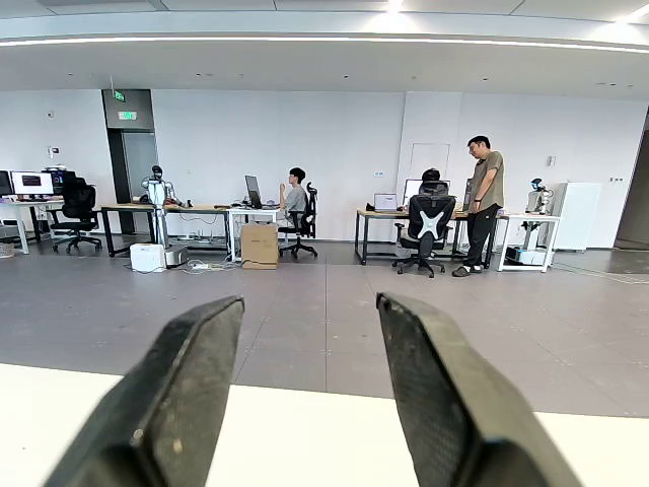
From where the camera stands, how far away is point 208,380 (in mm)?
73

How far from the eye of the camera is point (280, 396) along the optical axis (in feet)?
1.306

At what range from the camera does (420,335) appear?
0.070 meters

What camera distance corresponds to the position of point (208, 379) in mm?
73

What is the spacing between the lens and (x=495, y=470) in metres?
0.051
